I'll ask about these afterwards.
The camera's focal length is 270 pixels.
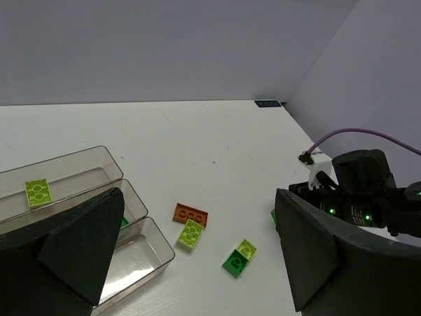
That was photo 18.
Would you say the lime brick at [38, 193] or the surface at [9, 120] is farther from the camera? The surface at [9, 120]
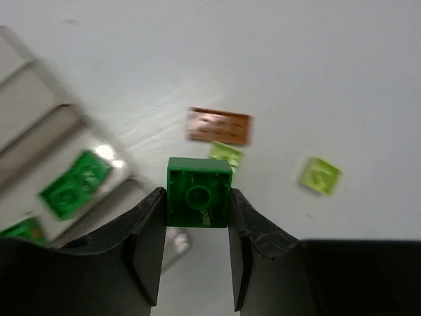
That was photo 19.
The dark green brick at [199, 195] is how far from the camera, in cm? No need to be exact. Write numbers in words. Fourteen centimetres
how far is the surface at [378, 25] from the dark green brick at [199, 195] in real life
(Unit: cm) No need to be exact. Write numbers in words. Thirty-two centimetres
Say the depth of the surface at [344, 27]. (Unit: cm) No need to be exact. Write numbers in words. Thirty-one centimetres
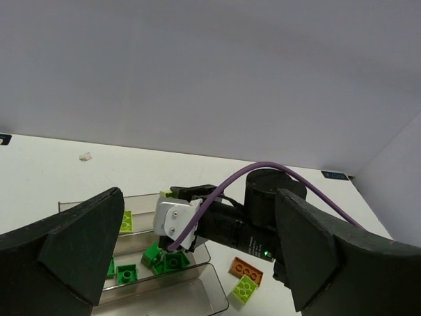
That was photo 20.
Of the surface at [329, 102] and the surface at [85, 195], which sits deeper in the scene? The surface at [329, 102]
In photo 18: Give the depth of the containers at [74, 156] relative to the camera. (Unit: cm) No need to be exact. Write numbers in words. Forty-six centimetres
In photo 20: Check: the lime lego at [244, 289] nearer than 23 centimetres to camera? No
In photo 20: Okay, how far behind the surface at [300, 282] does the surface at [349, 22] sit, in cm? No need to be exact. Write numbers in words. Forty-six centimetres
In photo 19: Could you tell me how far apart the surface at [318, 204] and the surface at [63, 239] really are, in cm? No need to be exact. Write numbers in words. Twenty-seven centimetres
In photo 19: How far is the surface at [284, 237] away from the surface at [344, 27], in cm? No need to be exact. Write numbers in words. Thirty-two centimetres
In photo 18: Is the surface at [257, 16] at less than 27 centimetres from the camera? No
